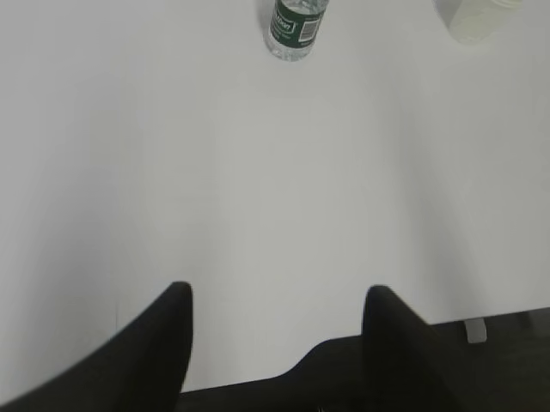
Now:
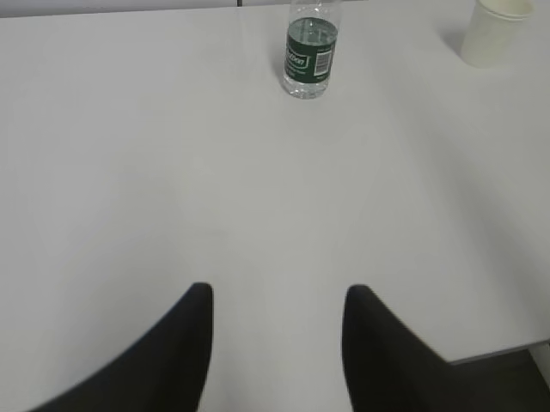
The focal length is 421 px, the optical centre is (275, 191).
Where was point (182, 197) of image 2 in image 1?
[156, 159]
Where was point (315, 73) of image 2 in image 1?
[300, 39]
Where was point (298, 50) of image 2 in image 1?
[286, 15]
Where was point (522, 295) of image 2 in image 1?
[442, 283]
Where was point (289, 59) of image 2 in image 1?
[275, 20]
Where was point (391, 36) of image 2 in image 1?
out of view
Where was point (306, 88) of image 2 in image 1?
[289, 51]
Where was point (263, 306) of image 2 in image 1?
[221, 274]
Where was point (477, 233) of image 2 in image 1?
[419, 222]
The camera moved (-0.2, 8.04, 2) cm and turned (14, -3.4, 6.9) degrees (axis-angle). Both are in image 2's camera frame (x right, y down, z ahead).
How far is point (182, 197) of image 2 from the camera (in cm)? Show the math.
Same point in image 1: (156, 159)
Lens distortion: small
Corrected for the turn = (156, 159) rotated by (-14, 3.4, -6.9) degrees = (184, 275)
Disparity in y = 275 - 197 = 78 px
Pixels from centre = 275 - 191 = 84 px
Depth = (focal length * move down - pixels from centre * move ahead) / disparity = (421 * 8.04 - 84 * 2) / 78 = (3384.84 - 168) / 78 = 3216.84 / 78 = 41.2 cm
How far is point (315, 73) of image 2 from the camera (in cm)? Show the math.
Same point in image 1: (300, 39)
Lens distortion: small
Corrected for the turn = (300, 39) rotated by (-14, 3.4, -6.9) degrees = (312, 144)
Disparity in y = 144 - 73 = 71 px
Pixels from centre = 144 - 191 = -47 px
Depth = (focal length * move down - pixels from centre * move ahead) / disparity = (421 * 8.04 - (-47) * 2) / 71 = (3384.84 - (-94)) / 71 = 3478.84 / 71 = 49.0 cm
